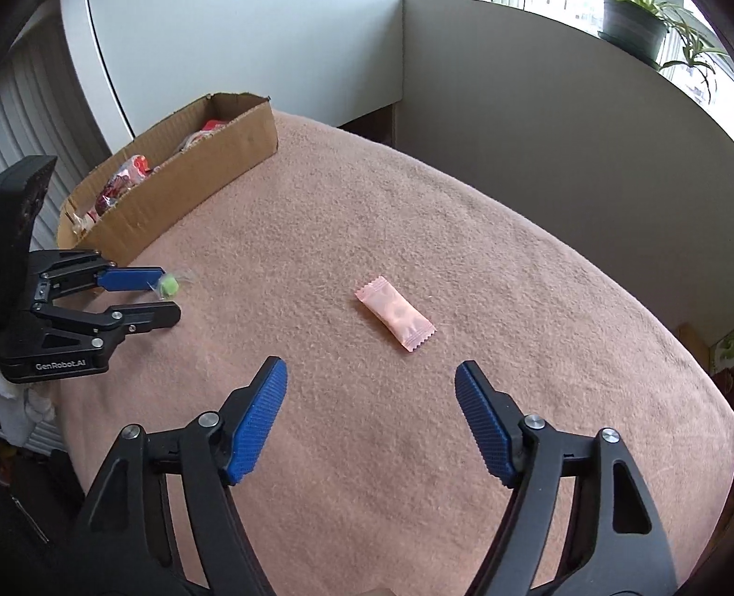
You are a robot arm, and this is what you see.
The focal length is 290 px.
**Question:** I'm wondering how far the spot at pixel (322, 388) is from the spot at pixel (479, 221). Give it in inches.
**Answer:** 6.6 in.

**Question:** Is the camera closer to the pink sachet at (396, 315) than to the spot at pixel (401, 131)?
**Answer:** Yes.

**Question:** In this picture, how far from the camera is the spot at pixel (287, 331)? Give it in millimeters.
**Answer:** 169 mm.

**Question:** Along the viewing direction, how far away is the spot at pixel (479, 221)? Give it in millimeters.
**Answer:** 208 mm.

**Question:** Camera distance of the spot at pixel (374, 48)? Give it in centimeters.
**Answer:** 46.1 cm.

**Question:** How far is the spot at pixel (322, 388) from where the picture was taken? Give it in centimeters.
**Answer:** 15.0 cm.

